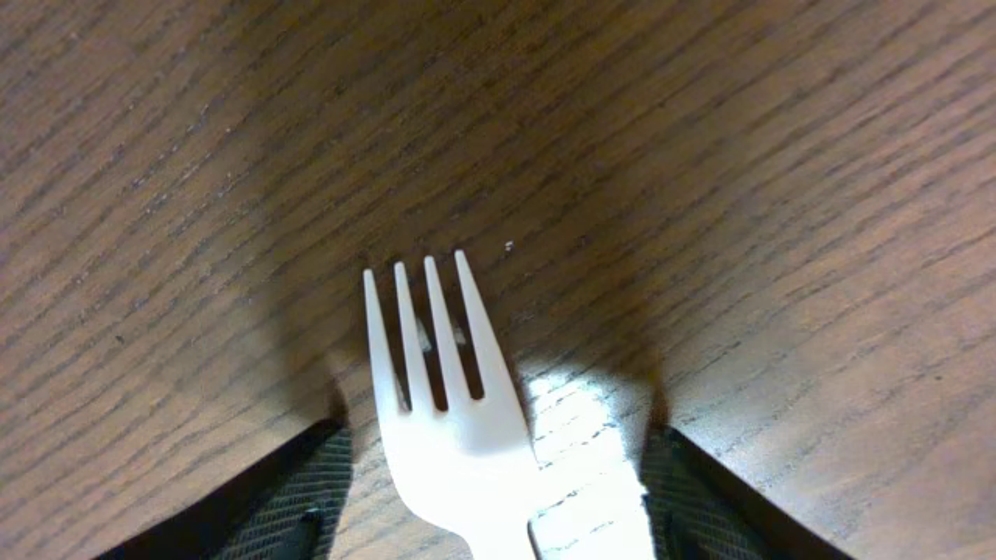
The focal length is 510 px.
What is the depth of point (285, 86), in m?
0.07
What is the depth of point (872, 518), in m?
0.10
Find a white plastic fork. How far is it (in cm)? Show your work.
Pixel: (461, 459)
Opposite edges: (382, 432), (516, 396)
Span in the image = sqrt((516 - 382)^2 + (432 - 396)^2) = 139 px
Actual span: about 2.5 cm
Distance from the camera = focal length * actual span / span in the image = 510 * 2.5 / 139 = 9.2 cm
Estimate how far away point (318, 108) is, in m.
0.07
